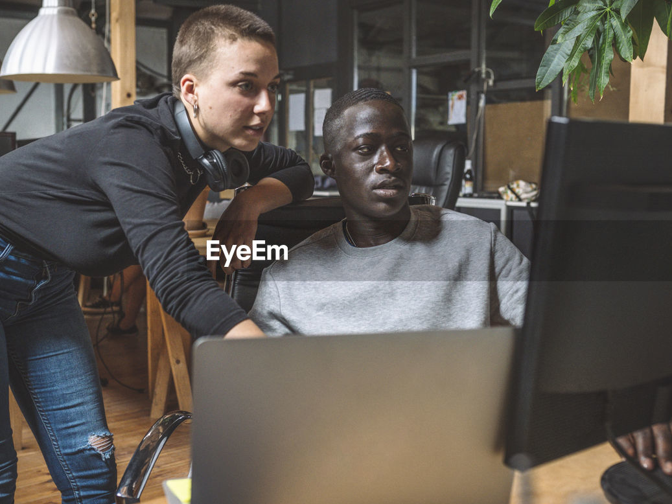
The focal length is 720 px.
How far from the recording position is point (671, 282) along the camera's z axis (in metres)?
0.63

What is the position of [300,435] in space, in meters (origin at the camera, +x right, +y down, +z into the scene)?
(-0.03, 0.14, 0.55)

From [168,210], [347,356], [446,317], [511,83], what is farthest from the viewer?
[511,83]

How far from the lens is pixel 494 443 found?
0.60 metres

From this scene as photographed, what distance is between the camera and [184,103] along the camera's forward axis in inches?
46.5

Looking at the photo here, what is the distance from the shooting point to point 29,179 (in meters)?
1.21

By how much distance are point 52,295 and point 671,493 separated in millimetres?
1120

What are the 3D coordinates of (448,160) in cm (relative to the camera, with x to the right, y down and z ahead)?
(50, -41, 320)

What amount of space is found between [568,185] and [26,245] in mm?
987

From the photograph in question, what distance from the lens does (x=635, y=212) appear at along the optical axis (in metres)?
0.59

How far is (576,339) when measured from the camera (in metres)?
0.58

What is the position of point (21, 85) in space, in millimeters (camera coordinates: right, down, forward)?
(-3921, -2082, 8793)

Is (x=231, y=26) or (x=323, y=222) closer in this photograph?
(x=231, y=26)

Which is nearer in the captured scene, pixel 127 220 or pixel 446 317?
pixel 127 220

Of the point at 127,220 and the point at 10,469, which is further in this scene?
the point at 10,469

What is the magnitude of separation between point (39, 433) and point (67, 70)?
175cm

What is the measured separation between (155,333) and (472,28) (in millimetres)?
4023

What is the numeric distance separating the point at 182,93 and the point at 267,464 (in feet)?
2.56

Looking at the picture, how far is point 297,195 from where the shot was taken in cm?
142

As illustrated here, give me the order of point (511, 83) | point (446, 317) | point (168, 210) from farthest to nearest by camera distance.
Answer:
point (511, 83), point (446, 317), point (168, 210)

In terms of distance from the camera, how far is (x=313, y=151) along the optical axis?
7.51 meters

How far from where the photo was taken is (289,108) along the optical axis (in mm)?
7831

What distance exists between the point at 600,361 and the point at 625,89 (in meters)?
4.08
